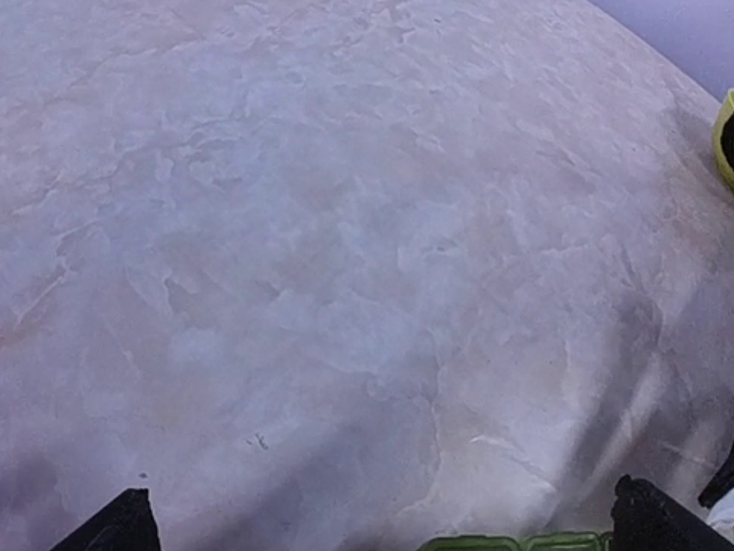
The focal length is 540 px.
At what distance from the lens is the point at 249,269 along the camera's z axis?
190mm

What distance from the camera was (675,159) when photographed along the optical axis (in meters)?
0.339

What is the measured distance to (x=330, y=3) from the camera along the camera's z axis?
32.2cm

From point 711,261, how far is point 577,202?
4.02 inches

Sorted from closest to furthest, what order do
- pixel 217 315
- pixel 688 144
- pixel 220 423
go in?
pixel 220 423
pixel 217 315
pixel 688 144

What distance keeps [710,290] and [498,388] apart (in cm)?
16.6

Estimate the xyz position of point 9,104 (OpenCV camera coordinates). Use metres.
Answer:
(-0.164, -0.076, 0.201)

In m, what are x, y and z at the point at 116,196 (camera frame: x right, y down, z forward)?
(-0.096, -0.030, 0.191)

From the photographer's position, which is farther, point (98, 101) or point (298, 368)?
point (98, 101)

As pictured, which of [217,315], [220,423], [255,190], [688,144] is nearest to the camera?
[220,423]

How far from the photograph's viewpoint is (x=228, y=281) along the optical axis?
184 mm

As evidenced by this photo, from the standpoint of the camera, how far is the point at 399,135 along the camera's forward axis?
0.257 meters

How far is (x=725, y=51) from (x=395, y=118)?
0.490m

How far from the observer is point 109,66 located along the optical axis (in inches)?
9.11

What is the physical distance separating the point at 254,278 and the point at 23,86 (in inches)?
6.05

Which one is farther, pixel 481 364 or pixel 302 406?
pixel 481 364

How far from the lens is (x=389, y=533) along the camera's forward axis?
149 mm

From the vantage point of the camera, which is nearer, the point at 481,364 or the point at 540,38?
the point at 481,364

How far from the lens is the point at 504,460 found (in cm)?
17.3

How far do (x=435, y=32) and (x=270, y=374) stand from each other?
26.8cm

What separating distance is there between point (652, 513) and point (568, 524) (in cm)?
9.9

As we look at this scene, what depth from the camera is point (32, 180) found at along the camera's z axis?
0.183 meters

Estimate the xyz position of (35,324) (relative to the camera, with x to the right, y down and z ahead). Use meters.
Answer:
(-0.108, 0.017, 0.153)
